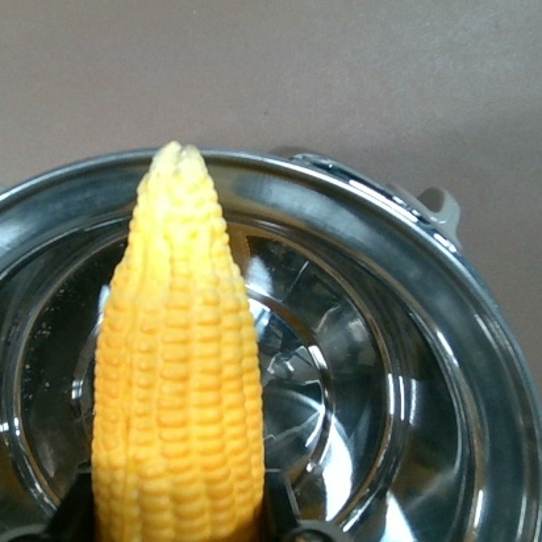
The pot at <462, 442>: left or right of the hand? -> right
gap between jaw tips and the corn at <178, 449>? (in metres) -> around 0.042 metres
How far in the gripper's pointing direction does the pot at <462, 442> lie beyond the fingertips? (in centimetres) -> around 1.1 centimetres
